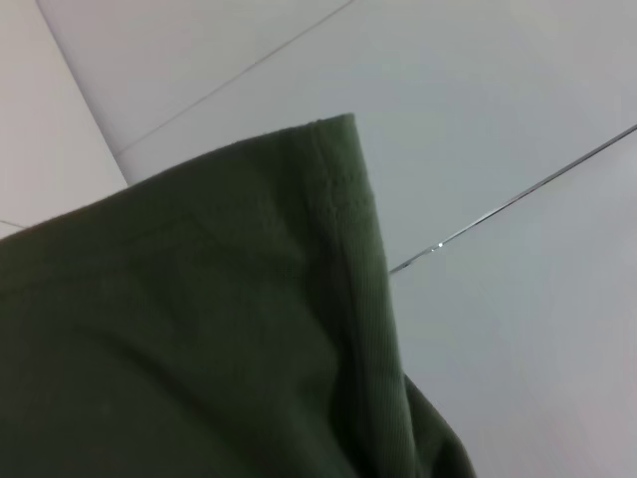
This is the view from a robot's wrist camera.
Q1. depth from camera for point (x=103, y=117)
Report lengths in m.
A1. 0.948 meters

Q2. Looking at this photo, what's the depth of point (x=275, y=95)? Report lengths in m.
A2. 0.894 meters

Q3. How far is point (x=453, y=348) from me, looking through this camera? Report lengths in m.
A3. 0.807 meters

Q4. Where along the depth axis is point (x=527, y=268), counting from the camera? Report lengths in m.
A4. 0.796 meters

